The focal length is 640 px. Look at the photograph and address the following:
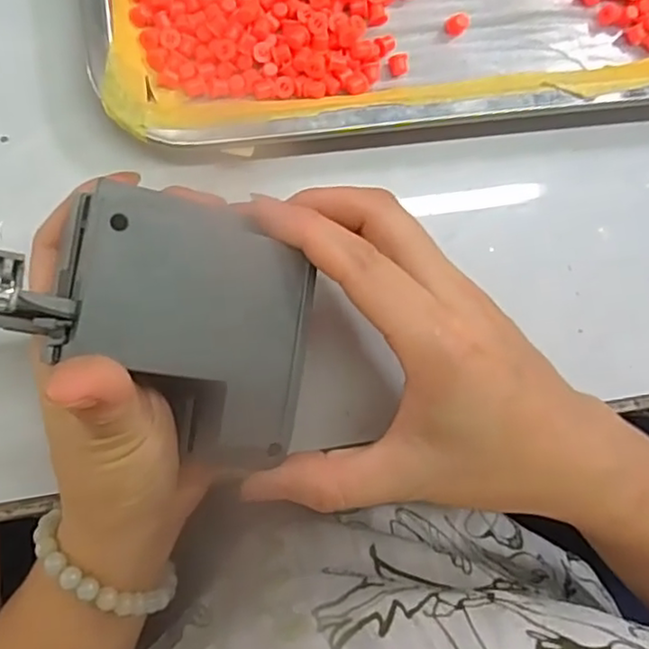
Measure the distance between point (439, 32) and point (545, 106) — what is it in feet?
0.20

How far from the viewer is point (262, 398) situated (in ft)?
0.67

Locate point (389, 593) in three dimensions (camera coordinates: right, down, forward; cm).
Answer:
(2.3, 9.6, 24.9)

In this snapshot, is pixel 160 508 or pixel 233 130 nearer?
pixel 160 508

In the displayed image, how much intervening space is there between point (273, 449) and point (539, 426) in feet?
0.29

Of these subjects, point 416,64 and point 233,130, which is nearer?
point 233,130

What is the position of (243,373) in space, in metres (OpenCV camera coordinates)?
(-0.026, 0.014, 0.201)

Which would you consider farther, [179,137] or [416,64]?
[416,64]

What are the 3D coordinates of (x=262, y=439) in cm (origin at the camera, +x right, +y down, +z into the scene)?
(-2.0, 3.4, 20.4)

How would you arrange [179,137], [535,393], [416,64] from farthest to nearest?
[416,64], [179,137], [535,393]

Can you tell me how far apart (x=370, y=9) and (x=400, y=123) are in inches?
2.31

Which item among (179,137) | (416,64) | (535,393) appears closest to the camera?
(535,393)

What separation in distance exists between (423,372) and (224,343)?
0.203ft

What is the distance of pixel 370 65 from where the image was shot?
0.927 ft

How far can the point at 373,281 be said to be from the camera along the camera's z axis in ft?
0.65

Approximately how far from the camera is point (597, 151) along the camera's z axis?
31.4 centimetres

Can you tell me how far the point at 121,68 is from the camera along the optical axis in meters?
0.25

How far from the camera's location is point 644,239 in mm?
316

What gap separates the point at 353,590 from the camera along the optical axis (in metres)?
0.26

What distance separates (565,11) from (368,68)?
0.11 m

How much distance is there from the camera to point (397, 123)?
0.890 feet

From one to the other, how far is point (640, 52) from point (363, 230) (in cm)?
20.0

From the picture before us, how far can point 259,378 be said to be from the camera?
7.98 inches
